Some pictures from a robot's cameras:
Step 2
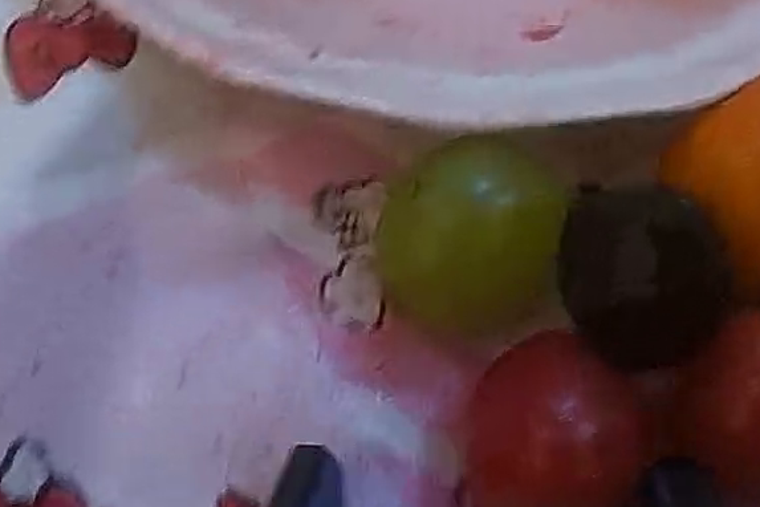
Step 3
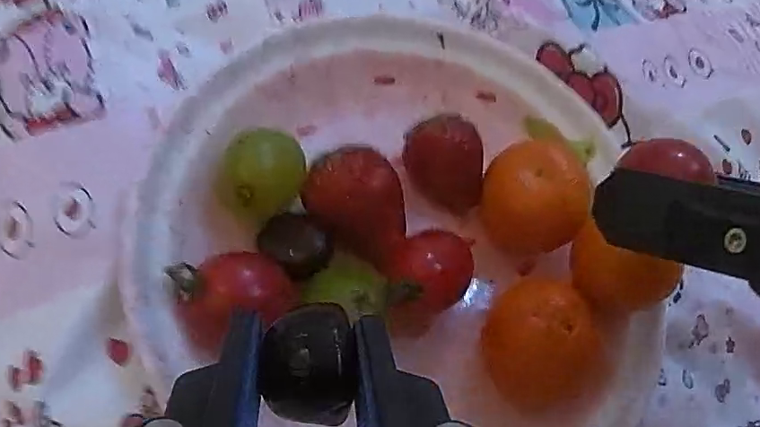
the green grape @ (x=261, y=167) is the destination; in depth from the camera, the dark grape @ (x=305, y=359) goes farther
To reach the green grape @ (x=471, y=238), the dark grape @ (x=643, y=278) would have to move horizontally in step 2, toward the left.
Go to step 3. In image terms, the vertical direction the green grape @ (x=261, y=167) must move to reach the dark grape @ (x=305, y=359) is down.
